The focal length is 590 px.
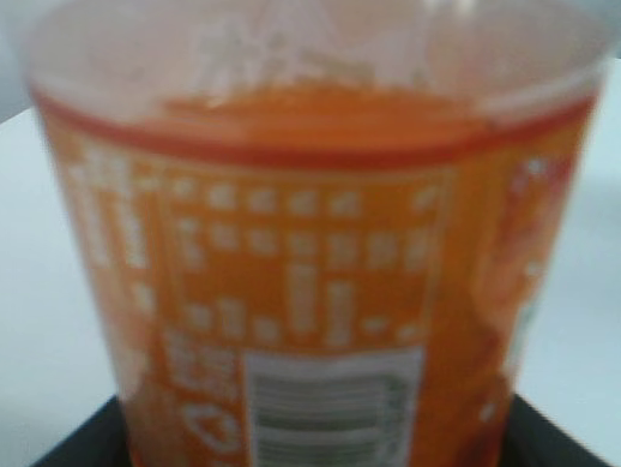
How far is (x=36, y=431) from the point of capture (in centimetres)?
21.6

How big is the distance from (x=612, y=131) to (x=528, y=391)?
0.243 m

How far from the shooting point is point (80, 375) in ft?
0.779

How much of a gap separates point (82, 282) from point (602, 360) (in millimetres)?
232

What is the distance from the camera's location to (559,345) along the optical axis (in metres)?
0.247

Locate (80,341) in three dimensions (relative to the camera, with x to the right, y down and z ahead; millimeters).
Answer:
(-98, 46, 252)

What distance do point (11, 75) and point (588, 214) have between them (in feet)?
1.455

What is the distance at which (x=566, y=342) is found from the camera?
0.813 feet

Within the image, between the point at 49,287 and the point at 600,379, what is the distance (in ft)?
0.797

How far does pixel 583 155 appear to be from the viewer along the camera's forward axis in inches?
14.16

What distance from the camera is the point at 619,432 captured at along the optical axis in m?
0.213

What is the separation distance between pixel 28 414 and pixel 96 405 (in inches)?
0.99

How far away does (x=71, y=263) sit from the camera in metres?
0.296

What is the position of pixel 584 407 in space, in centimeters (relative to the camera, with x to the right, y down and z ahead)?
(10.1, 6.4, 22.2)

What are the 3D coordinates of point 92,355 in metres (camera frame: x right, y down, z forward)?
(-0.091, 0.051, 0.245)

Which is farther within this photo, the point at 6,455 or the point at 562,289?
the point at 562,289

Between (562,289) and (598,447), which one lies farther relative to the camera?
(562,289)

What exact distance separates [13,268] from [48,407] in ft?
0.318

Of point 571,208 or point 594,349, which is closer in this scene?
point 594,349

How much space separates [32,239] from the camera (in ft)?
1.027

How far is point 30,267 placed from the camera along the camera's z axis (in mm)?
294
